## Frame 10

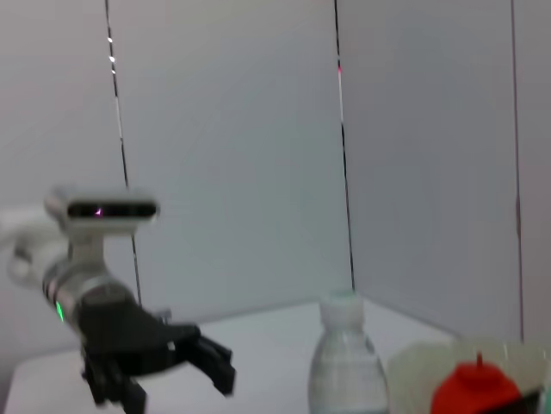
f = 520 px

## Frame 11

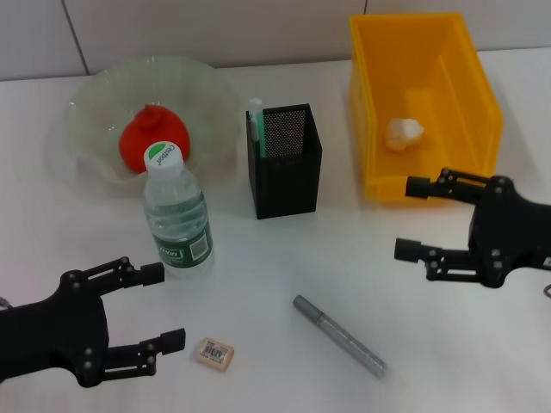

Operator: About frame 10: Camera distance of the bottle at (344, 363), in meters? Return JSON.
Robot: {"estimate_m": 0.373}
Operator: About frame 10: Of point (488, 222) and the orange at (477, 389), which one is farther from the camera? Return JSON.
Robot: {"estimate": "point (488, 222)"}
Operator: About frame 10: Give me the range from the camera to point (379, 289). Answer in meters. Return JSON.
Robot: {"estimate_m": 0.941}
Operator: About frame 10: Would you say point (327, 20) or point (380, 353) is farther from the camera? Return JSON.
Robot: {"estimate": "point (327, 20)"}
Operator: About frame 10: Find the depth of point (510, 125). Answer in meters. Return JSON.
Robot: {"estimate_m": 0.634}
